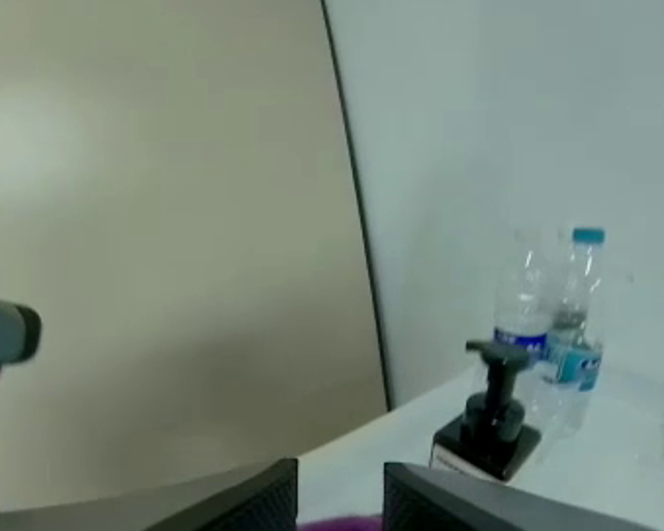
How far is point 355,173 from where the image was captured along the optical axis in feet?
2.405

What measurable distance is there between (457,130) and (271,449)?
718mm

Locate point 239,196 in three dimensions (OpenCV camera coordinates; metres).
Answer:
(-0.182, -0.139, 0.586)

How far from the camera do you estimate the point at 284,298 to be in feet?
1.969

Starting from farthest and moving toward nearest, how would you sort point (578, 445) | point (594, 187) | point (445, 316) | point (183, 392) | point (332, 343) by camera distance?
point (332, 343) → point (445, 316) → point (183, 392) → point (594, 187) → point (578, 445)

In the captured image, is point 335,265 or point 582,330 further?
point 335,265

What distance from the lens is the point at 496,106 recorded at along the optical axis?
0.430 metres

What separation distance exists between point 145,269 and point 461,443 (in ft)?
1.780

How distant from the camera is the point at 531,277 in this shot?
290 millimetres

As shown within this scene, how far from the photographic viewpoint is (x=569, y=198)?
1.163 feet

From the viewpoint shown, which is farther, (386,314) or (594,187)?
(386,314)

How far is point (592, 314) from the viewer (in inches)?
13.07

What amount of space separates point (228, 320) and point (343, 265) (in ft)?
0.917

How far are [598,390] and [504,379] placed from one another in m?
0.302

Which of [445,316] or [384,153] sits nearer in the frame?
[445,316]

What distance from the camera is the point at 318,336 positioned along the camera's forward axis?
0.622 meters

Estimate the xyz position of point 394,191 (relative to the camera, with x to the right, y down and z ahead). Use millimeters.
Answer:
(133, -163, 637)

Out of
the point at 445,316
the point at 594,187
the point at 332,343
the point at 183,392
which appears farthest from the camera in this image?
the point at 332,343

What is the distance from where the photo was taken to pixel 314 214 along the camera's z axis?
0.657 metres

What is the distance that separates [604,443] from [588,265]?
20.8 centimetres

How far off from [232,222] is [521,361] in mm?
537

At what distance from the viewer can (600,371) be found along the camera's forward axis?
0.312m

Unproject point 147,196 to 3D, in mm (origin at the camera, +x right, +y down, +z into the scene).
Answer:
(-335, -135, 506)
